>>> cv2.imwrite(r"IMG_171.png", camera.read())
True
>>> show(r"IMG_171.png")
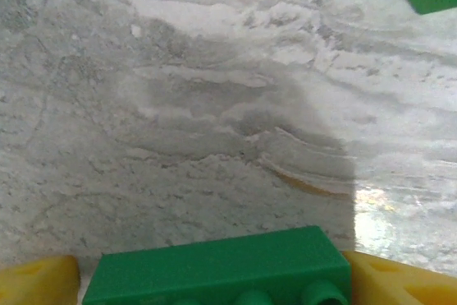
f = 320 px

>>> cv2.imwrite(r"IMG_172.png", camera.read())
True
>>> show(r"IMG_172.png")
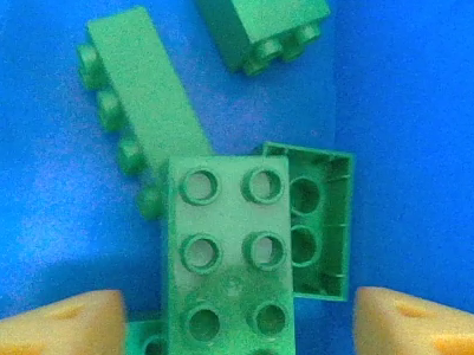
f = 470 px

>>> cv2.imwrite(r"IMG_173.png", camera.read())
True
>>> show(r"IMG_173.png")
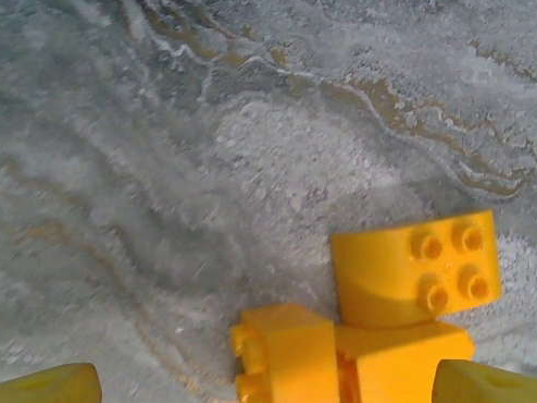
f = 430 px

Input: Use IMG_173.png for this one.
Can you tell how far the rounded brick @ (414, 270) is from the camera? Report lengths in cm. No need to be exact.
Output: 14 centimetres
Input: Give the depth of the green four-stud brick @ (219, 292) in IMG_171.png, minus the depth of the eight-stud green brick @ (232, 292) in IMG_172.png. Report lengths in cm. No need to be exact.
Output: -4 centimetres
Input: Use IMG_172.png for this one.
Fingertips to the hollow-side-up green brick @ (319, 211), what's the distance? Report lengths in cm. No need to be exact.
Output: 7 centimetres
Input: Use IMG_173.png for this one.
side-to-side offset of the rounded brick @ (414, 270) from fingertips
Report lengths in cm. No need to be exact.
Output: right: 5 centimetres
